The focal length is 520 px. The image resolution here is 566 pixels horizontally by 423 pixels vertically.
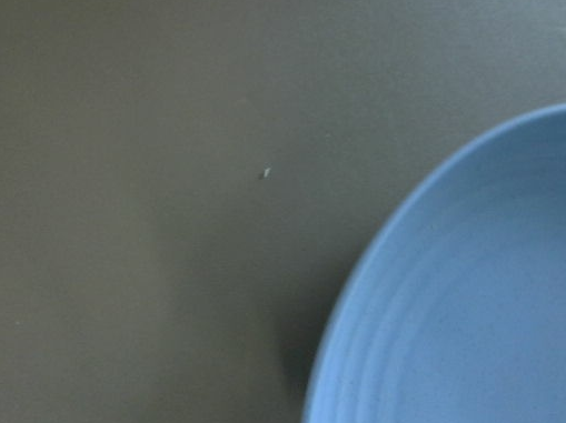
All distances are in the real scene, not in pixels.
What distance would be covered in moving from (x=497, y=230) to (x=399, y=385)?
0.076m

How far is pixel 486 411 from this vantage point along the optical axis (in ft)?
0.698

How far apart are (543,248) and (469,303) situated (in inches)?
1.61

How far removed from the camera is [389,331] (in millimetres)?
208

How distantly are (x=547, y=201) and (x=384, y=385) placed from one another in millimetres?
104

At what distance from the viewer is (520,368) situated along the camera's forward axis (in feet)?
0.709

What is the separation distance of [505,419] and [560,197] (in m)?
0.095

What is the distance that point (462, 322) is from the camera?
215 millimetres

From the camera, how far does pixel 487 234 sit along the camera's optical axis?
21.9cm

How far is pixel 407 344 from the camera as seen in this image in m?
0.210

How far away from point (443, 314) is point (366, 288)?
1.45 inches

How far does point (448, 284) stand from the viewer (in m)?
0.216

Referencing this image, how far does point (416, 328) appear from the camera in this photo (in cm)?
21.2

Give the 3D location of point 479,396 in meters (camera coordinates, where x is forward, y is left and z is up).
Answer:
(0.213, -0.079, -0.075)

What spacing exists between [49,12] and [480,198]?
9.22 inches

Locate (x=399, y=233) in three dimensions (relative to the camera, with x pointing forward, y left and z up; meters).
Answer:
(0.204, -0.045, -0.009)

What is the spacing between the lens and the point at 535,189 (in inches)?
8.66

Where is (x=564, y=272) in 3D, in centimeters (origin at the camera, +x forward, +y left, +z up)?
(22.3, -11.9, -2.6)
